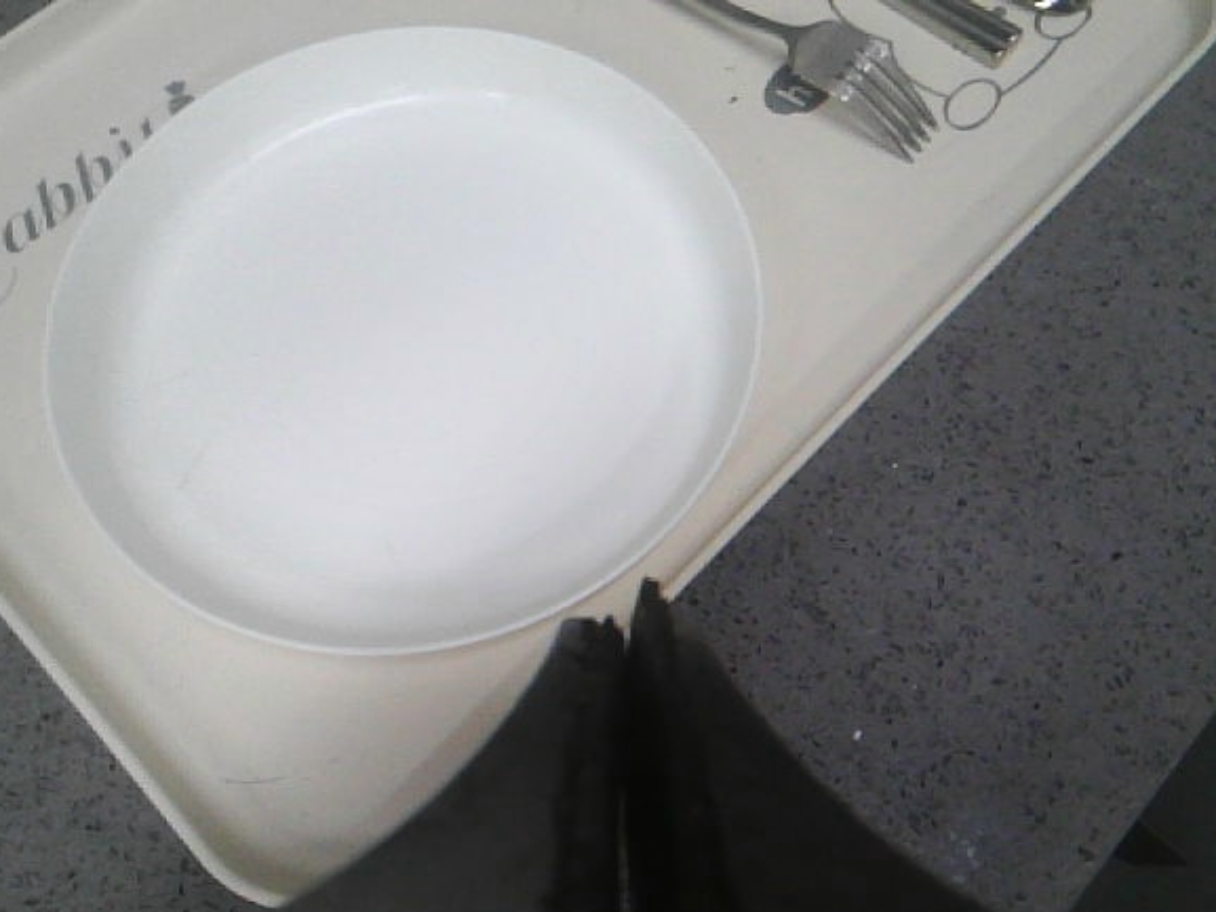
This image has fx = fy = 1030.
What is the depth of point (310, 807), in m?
0.237
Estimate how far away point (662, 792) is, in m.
0.089
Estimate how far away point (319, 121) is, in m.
0.308
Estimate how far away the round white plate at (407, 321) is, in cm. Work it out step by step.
True span: about 18.0 cm
Edge pixels: (49, 340), (757, 340)
Span in pixels = 757 - 49 = 708 px
Distance = focal length * true span / span in pixels = 1030 * 18.0 / 708 = 26.2 cm
